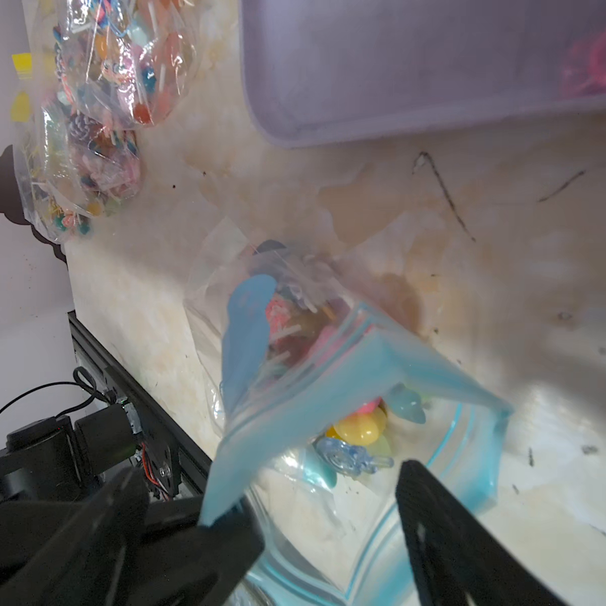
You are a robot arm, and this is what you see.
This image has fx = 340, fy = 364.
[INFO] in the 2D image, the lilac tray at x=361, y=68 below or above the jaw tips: above
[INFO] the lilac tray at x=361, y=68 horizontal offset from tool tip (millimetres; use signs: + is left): -34
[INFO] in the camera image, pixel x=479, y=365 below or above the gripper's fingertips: above
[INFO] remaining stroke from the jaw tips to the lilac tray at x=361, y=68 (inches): 3.7
